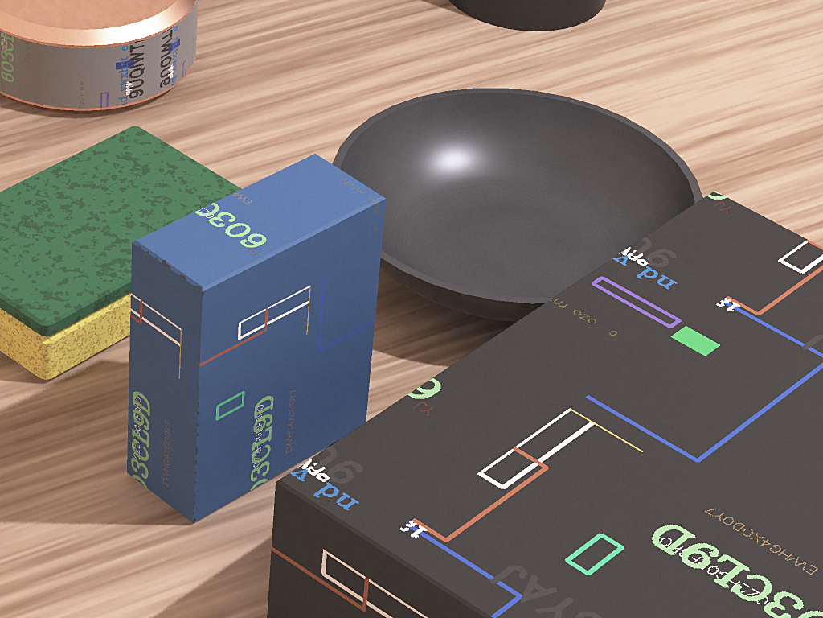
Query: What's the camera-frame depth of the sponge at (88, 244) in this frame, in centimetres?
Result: 88.8 centimetres
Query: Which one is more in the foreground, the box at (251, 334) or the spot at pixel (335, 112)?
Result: The box at (251, 334)
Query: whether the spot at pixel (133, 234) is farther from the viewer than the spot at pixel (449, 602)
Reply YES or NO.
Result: YES
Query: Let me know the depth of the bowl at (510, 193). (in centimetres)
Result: 96.4 centimetres
